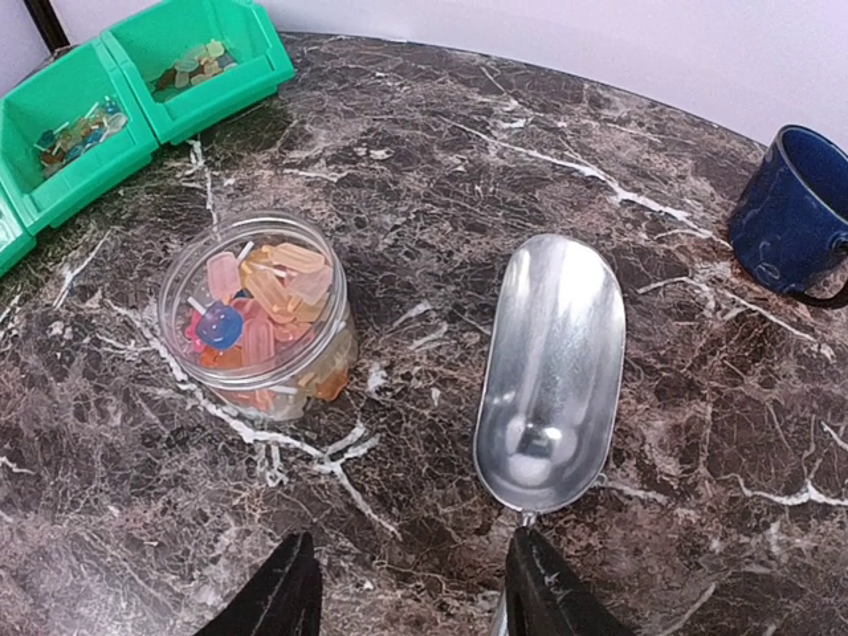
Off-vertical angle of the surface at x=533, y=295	75°
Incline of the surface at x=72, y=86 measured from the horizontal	86°
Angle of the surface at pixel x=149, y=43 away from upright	4°
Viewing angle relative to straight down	29°
